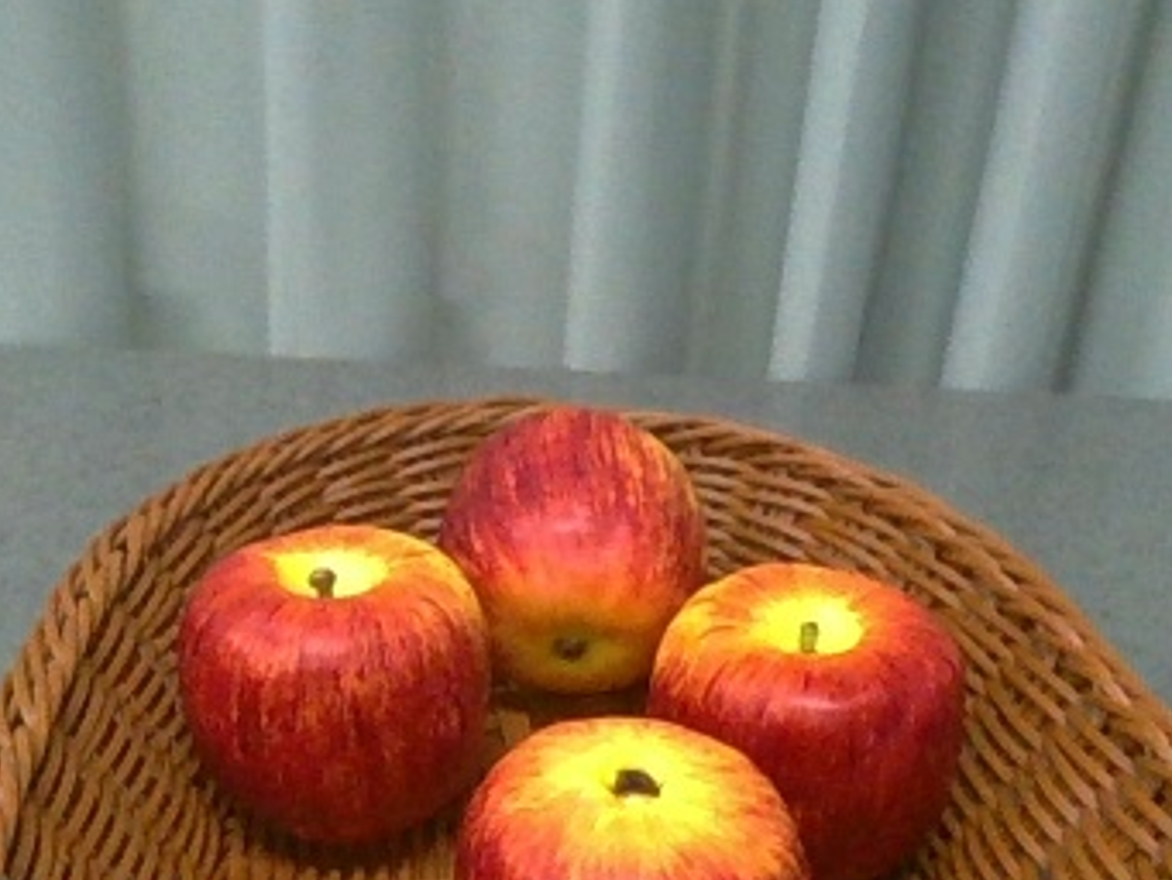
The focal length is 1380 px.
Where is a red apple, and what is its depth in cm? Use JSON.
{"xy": [816, 668], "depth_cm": 28.2}
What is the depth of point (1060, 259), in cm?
62.2
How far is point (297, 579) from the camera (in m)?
0.30
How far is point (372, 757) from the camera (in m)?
0.29
